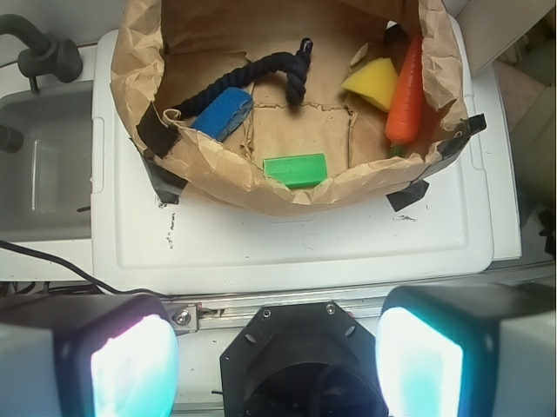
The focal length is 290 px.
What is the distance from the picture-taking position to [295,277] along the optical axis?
283 millimetres

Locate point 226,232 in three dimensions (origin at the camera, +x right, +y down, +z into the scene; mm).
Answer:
(-39, 20, 292)

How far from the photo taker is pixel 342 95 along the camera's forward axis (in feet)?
0.988

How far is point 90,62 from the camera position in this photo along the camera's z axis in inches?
13.12

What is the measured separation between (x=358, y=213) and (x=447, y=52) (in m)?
0.155

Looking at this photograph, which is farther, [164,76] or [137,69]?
[164,76]

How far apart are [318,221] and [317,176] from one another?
0.147 feet

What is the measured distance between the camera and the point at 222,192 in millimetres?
194

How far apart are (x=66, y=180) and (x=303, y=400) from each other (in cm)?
39.8

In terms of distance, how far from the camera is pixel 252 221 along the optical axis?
0.959 ft

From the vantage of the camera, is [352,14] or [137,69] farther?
[352,14]

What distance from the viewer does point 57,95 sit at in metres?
0.344

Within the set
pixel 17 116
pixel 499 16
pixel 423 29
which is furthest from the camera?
pixel 17 116

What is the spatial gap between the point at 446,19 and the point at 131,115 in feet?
0.747

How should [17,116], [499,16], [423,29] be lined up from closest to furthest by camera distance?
[423,29], [499,16], [17,116]

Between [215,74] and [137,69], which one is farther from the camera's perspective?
[215,74]

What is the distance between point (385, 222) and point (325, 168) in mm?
82

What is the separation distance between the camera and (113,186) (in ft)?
0.971

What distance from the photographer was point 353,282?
28.1 cm

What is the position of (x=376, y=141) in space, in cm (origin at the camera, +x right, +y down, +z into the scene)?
(11.5, -7.4, 29.3)

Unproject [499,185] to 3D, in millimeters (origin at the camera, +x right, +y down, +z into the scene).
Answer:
(251, -29, 288)

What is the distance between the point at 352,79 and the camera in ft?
0.889

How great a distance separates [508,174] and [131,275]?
1.356 ft
